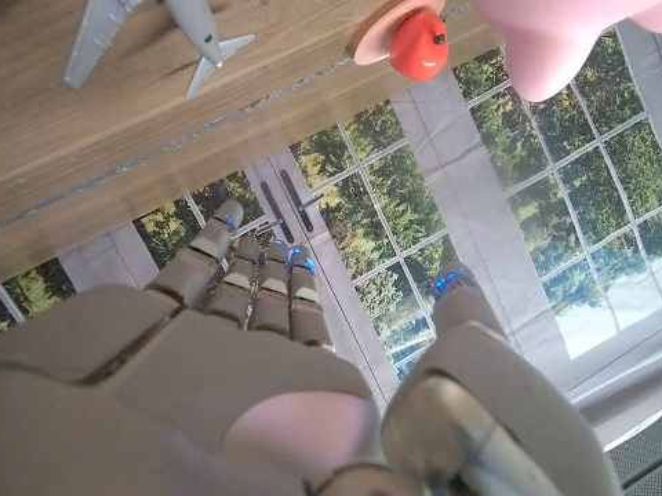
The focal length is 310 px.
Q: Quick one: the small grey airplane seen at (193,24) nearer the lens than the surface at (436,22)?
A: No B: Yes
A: B
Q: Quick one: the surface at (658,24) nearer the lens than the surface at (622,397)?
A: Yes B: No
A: A
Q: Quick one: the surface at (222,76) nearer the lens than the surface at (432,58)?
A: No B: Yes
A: B
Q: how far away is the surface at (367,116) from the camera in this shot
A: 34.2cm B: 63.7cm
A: B
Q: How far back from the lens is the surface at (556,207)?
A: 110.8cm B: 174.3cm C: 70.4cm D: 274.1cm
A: C
